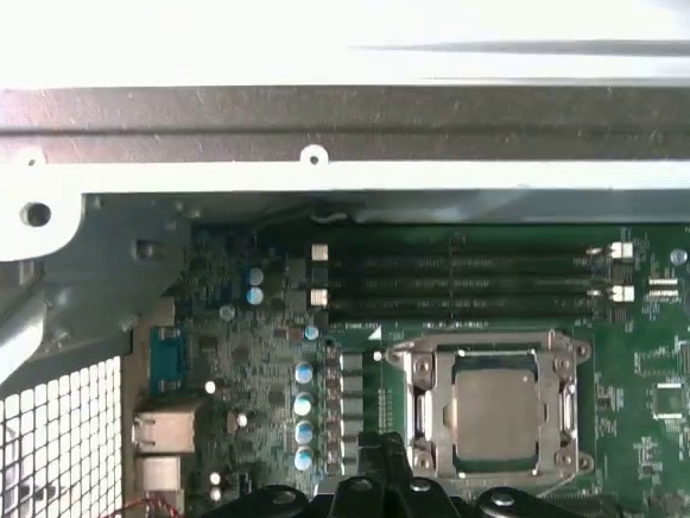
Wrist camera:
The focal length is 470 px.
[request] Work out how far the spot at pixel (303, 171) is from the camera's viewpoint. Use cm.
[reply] 8.4 cm
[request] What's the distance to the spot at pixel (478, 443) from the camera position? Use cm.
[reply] 22.2 cm
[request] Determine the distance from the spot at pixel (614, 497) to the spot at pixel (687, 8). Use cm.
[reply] 27.1 cm
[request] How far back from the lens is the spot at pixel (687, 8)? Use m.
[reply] 0.267 m
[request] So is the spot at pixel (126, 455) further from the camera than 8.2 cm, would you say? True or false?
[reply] True
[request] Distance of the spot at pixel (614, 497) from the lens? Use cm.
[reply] 23.1 cm
